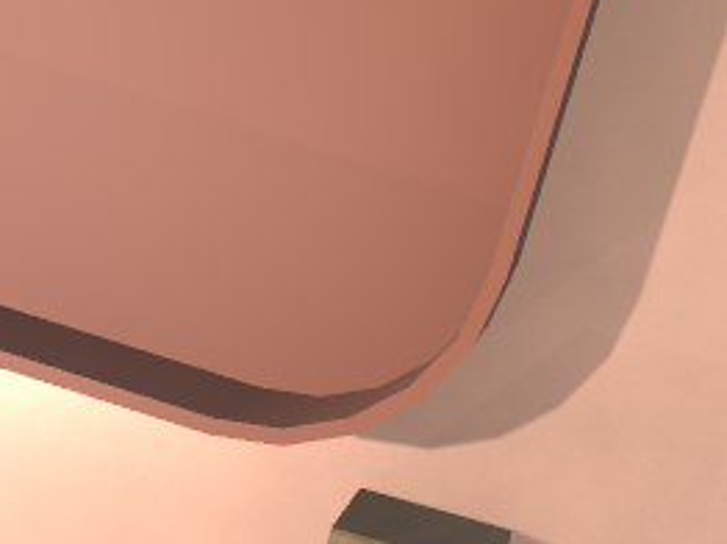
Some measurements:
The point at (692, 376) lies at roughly twenty-seven centimetres from the camera.
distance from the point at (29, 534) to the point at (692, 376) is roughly fourteen centimetres
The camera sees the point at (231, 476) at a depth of twenty-eight centimetres.
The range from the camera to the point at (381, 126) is twenty-seven centimetres.
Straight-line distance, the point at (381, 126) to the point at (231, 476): eight centimetres.
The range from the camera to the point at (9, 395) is twenty-nine centimetres.
